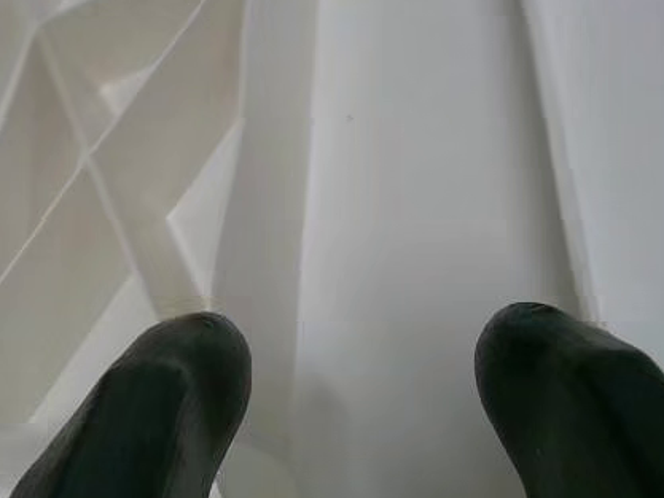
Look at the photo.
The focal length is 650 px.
The depth of point [169, 431] is 6.4 cm.
From where the picture was taken, point [624, 67] is about 15.1 cm away.
Relative to the camera, point [494, 331] sits at a depth of 9.4 cm.
When point [658, 242] and point [631, 414] are compared by camera distance, the farther is point [658, 242].
Checking point [338, 23] against point [519, 228], the one with less depth is point [519, 228].
The distance of point [631, 414] from point [169, 431] is about 4.7 cm.
The Euclidean distance from point [658, 242] to point [494, 331] measures 5.1 cm.
